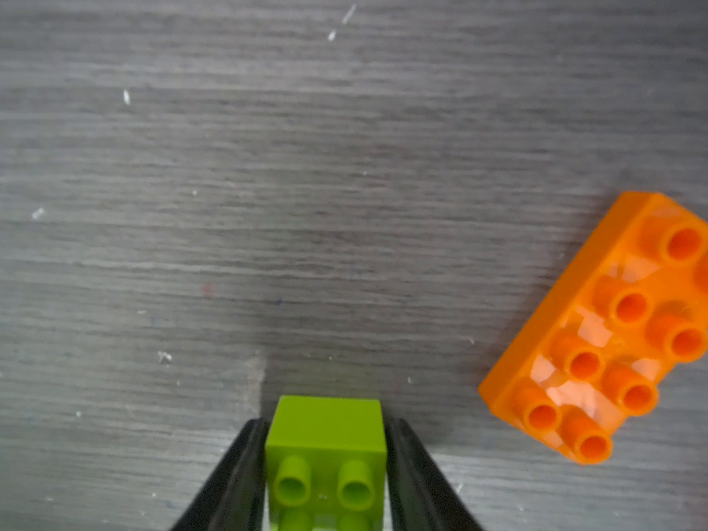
Prompt: If you edit the photo so the orange brick at x=623, y=329 and the lime green lego brick at x=326, y=438 trade places, would the lime green lego brick at x=326, y=438 then be on the left or right of the orange brick at x=623, y=329? Answer in JSON.
Response: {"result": "right"}

Prompt: If the image were mirrored left-to-right, which side would the lime green lego brick at x=326, y=438 be on relative to the orange brick at x=623, y=329, left or right? Answer in JSON.
Response: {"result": "right"}

